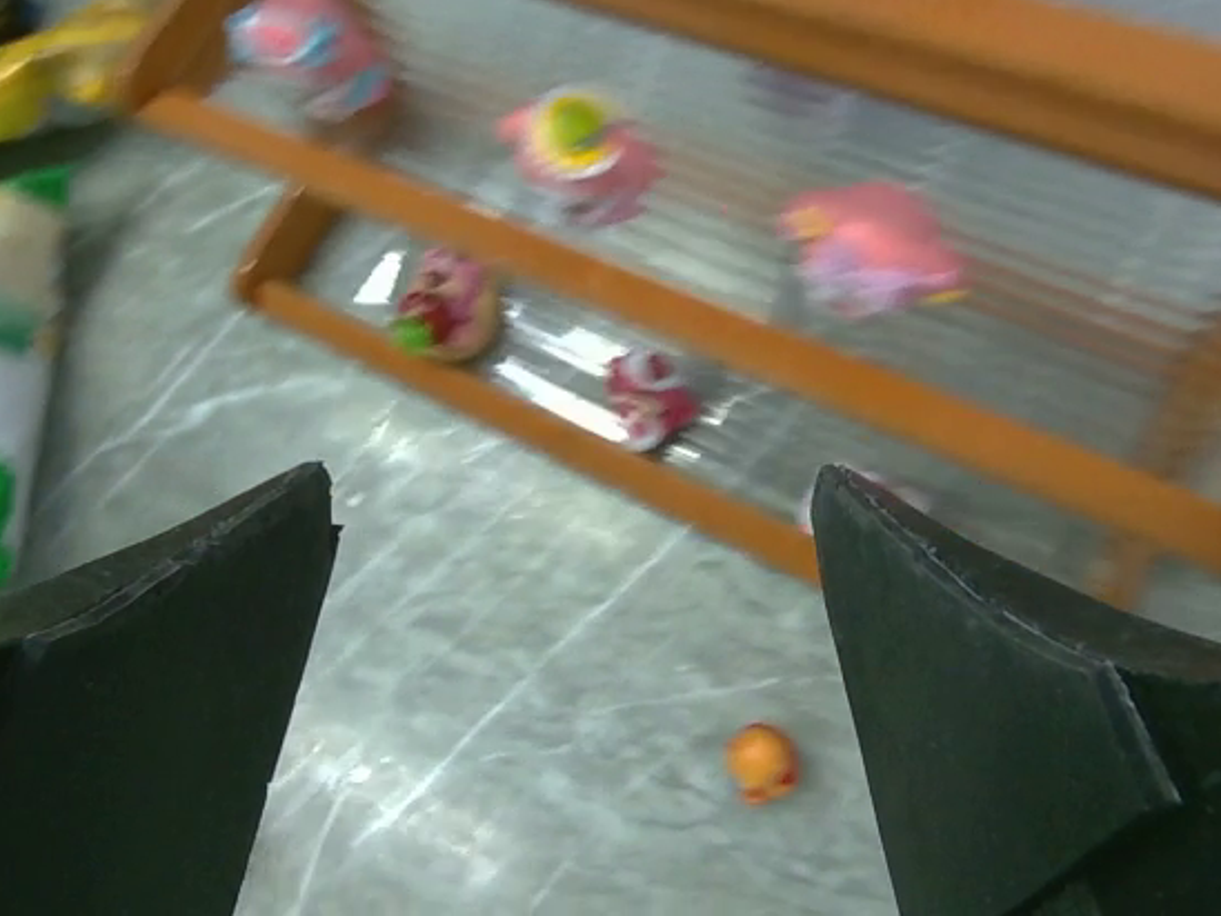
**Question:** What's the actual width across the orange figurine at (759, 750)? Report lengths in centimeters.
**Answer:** 2.9 centimetres

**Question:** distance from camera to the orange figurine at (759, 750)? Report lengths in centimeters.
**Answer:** 36.9 centimetres

